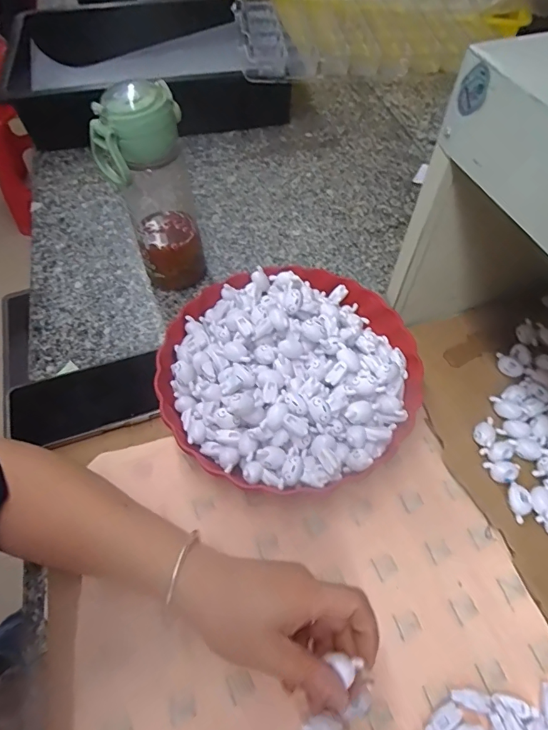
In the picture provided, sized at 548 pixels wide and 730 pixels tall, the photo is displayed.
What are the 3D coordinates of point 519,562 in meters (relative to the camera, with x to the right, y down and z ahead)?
(0.198, 0.159, 0.357)

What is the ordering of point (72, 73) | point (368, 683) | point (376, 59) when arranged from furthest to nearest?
point (72, 73) → point (376, 59) → point (368, 683)

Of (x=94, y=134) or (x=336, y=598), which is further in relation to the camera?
(x=94, y=134)

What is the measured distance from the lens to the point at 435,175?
1.086 feet

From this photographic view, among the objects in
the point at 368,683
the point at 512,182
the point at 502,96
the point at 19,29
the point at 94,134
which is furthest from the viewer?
the point at 19,29

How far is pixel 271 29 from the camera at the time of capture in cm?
69.6

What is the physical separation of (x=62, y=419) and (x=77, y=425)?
0.016 meters

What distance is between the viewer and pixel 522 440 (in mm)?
399

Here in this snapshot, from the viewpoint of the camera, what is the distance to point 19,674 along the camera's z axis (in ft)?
1.079

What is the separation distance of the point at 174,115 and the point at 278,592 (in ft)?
1.284

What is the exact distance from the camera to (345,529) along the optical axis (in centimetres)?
38.0

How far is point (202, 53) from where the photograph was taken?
0.841 m

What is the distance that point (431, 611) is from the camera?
1.145 feet

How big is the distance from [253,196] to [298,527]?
0.463 m

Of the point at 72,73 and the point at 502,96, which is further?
the point at 72,73

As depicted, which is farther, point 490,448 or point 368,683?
point 490,448

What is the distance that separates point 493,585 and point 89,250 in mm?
569

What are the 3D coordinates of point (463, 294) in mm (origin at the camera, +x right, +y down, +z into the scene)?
(199, -74, 465)

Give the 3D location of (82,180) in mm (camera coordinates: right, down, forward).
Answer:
(-283, -272, 655)

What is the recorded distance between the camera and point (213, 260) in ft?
1.873

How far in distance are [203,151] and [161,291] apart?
29.6 centimetres

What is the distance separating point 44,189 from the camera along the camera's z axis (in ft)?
2.099

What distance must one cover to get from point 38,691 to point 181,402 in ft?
0.773
